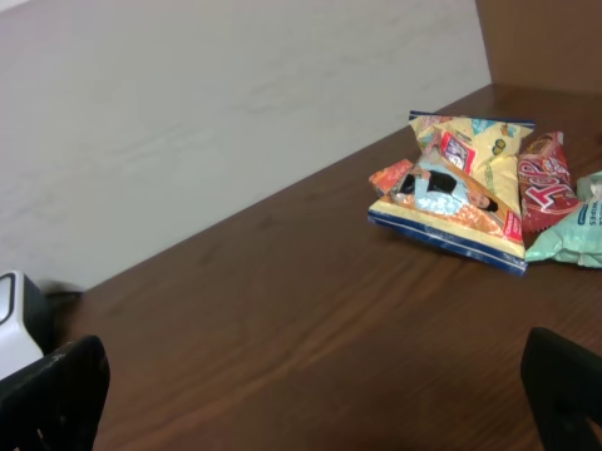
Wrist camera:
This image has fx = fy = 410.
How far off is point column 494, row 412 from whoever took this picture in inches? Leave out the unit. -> 9.3
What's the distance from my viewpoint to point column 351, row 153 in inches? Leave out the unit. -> 25.1
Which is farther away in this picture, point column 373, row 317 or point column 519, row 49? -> point column 519, row 49
